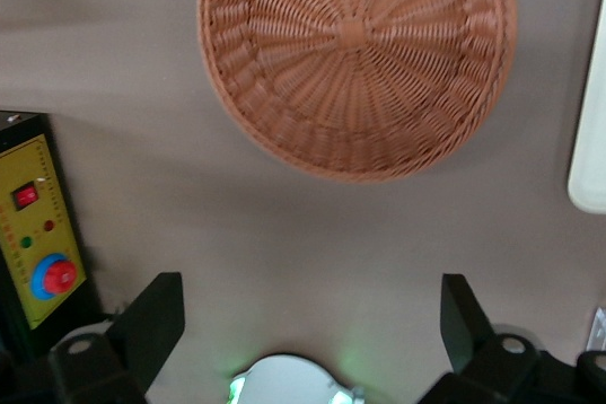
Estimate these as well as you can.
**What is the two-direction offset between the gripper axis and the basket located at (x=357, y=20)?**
Right: 2.2 cm; up: 12.2 cm.

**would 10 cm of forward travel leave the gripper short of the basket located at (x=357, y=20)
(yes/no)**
Yes.

